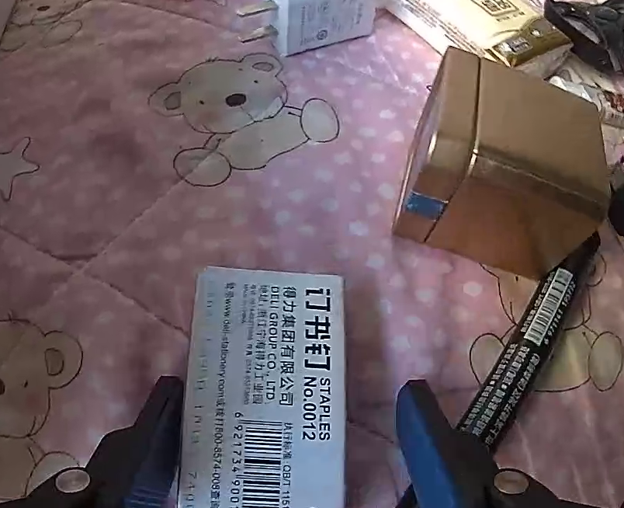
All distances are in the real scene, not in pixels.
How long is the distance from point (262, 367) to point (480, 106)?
8.6 centimetres

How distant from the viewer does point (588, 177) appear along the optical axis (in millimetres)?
110

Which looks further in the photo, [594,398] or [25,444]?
[594,398]

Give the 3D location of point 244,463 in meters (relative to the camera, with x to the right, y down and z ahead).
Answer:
(-0.014, 0.046, 0.096)

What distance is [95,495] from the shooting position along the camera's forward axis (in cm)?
6.9

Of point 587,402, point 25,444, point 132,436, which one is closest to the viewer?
point 132,436

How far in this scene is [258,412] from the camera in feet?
0.335

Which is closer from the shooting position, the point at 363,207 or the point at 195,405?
the point at 195,405

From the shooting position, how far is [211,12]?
19.3cm

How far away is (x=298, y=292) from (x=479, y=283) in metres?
0.061

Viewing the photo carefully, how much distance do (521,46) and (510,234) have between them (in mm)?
93

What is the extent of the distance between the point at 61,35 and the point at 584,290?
0.240 m

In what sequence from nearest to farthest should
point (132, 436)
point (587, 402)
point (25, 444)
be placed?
1. point (132, 436)
2. point (25, 444)
3. point (587, 402)

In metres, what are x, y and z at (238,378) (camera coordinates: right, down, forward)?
(-0.017, 0.028, 0.105)

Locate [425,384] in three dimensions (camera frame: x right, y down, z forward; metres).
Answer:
(0.028, 0.032, 0.111)

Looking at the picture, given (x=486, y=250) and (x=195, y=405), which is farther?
(x=486, y=250)

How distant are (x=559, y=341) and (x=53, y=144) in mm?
187

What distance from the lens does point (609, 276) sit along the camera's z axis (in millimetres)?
149

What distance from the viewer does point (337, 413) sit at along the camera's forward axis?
0.104 metres

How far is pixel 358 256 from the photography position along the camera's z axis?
14.3 cm

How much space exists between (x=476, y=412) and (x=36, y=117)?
183 millimetres

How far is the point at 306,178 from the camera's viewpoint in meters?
0.154

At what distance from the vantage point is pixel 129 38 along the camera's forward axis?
0.181 m
